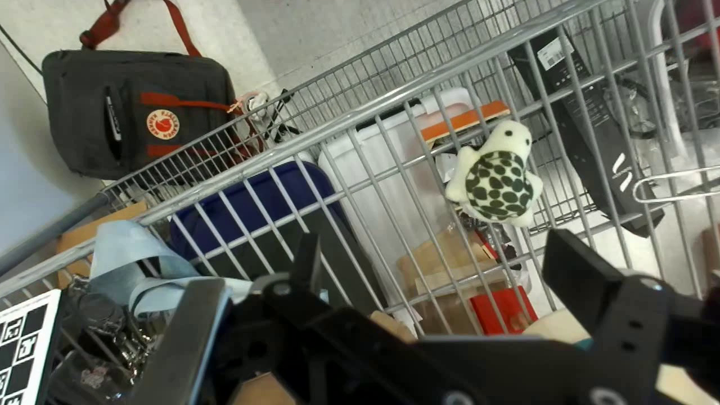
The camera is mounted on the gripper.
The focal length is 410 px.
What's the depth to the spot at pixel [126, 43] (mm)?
946 millimetres
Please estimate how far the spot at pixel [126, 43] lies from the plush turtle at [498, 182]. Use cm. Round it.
100 centimetres
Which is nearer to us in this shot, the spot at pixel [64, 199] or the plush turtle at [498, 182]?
the plush turtle at [498, 182]
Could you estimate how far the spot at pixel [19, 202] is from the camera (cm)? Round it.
83 centimetres
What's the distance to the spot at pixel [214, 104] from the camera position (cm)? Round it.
92 centimetres
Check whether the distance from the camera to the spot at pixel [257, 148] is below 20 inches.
no
